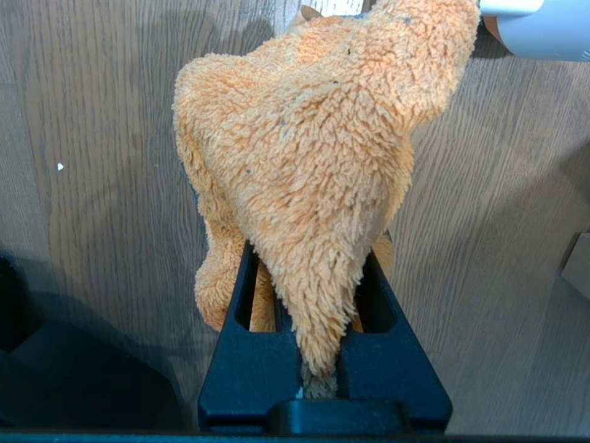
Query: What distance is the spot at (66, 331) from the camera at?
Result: Approximately 46.1 cm.
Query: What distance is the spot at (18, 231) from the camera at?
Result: Approximately 42.5 cm.
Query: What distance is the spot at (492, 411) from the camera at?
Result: Approximately 56.6 cm.
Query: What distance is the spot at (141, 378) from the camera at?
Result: Approximately 48.6 cm.
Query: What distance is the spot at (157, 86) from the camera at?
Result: Approximately 35.8 cm.
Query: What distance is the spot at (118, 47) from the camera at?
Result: Approximately 34.0 cm.
